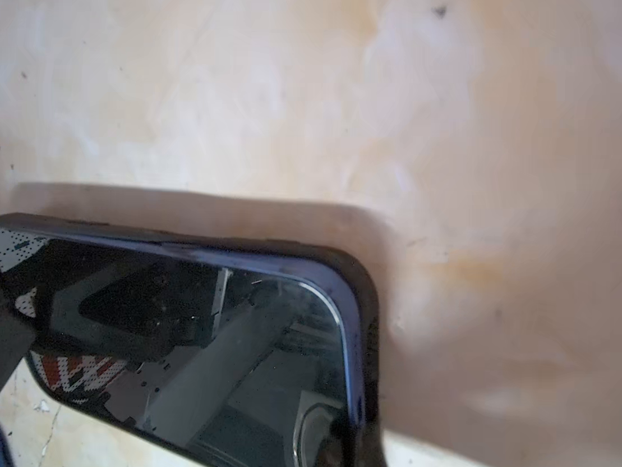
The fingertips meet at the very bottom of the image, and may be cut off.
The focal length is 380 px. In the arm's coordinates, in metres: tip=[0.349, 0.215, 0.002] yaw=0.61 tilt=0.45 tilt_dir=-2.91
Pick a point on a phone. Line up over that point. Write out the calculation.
Phone: at (211, 353)
Going straight down, the gripper lands at: (357, 438)
Gap right in the image ≈ -0.041 m
Gap up in the image ≈ 0.019 m
Image right, in the arm's axes = (cos(yaw), sin(yaw)) = (cos(0.61), sin(0.61)) = (0.820, 0.573)
Image up, in the arm's axes = (-sin(yaw), cos(yaw)) = (-0.573, 0.820)
Move = gap right · image right + gap up · image up = -0.041 · (0.820, 0.573) + 0.019 · (-0.573, 0.820) = (-0.045, -0.008) m
New position = tip + move = (0.349, 0.215) + (-0.045, -0.008) = (0.304, 0.207) m
Distance to move = √((-0.045)² + (-0.008)²) = 0.046 m
Lined up already (within 0.02 m)? 0.046 ≥ 0.02, so no
